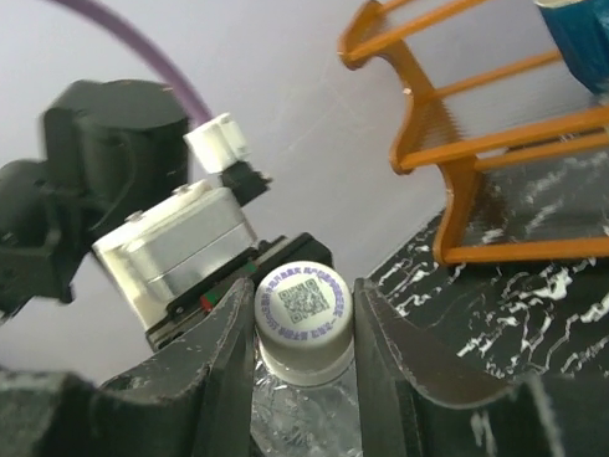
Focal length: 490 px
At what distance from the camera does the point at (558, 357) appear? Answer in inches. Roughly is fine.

19

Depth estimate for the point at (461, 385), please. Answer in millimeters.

71

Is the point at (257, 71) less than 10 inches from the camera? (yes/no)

No.

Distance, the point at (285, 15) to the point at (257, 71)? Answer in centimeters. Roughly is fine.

8

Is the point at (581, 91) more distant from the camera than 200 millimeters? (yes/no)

Yes.

